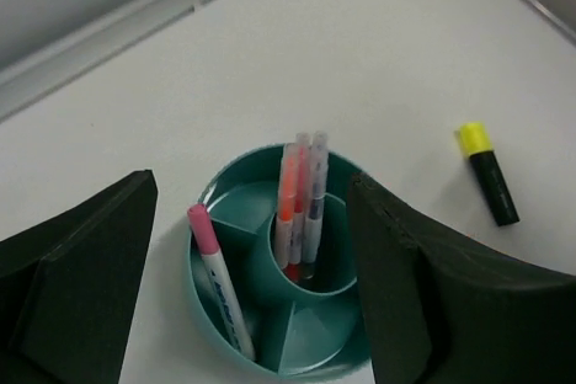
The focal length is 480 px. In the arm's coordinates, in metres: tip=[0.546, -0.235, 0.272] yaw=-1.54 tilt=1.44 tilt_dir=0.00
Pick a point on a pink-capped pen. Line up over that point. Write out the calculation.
Pink-capped pen: pixel (218, 281)
Spot straight below the gripper: (200, 306)
Offset right in the picture ≈ 0.009 m
Offset up in the picture ≈ 0.013 m
Picture right, in the arm's axes = (cos(yaw), sin(yaw)) = (cos(-1.54), sin(-1.54)) = (0.031, -1.000)
Picture up, in the arm's axes = (-sin(yaw), cos(yaw)) = (1.000, 0.031)
Move = offset right × picture right + offset up × picture up = 0.009 × (0.031, -1.000) + 0.013 × (1.000, 0.031) = (0.013, -0.009) m
Goal = tip + move = (0.546, -0.235) + (0.013, -0.009) = (0.559, -0.244) m
Length of the move = √(0.013² + (-0.009)²) = 0.016 m
Already lined up (within 0.02 m)? 0.016 < 0.02, so yes
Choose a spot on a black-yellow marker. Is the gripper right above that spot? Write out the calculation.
Black-yellow marker: pixel (486, 172)
Spot straight below the gripper: (200, 306)
Offset right in the picture ≈ 0.274 m
Offset up in the picture ≈ 0.144 m
Picture right, in the arm's axes = (cos(yaw), sin(yaw)) = (cos(-1.54), sin(-1.54)) = (0.031, -1.000)
Picture up, in the arm's axes = (-sin(yaw), cos(yaw)) = (1.000, 0.031)
Move = offset right × picture right + offset up × picture up = 0.274 × (0.031, -1.000) + 0.144 × (1.000, 0.031) = (0.152, -0.270) m
Goal = tip + move = (0.546, -0.235) + (0.152, -0.270) = (0.698, -0.505) m
Length of the move = √(0.152² + (-0.270)²) = 0.310 m
Lined up (within 0.02 m)? 0.310 ≥ 0.02, so no
